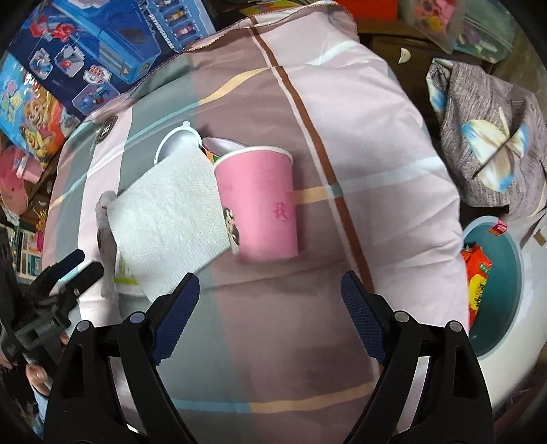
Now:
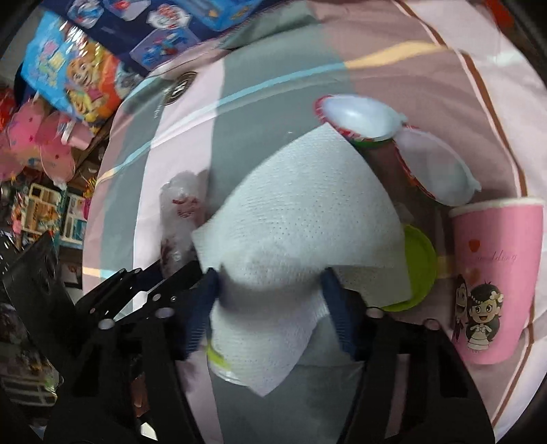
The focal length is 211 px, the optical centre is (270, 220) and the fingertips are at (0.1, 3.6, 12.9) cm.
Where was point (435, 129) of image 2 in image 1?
[240, 133]
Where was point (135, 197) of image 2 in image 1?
[78, 215]
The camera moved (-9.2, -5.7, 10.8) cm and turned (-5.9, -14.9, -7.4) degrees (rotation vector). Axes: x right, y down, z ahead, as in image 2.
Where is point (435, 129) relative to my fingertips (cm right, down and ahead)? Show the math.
In image 1: (240, 133)
Lens distortion: too large to triangulate
Estimated depth ≈ 12.0 cm
Right of the camera ≈ 13.5 cm
Down from the camera ≈ -7.4 cm
Offset = (right, down, depth) - fingertips = (13.5, -7.4, 12.0) - (0.1, 3.6, 12.9) = (13.4, -11.0, -0.9) cm
Would closing now pinch that exact spot? no
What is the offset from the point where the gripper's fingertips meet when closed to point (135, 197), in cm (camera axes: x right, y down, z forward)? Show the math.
In image 1: (78, 215)
Lens distortion: too large to triangulate
Estimated depth ≈ 26.4 cm
Right of the camera ≈ -19.9 cm
Down from the camera ≈ -3.4 cm
Offset = (right, down, depth) - fingertips = (-19.9, -3.4, 26.4) - (0.1, 3.6, 12.9) = (-20.0, -7.0, 13.5) cm
Would closing now pinch that exact spot? no
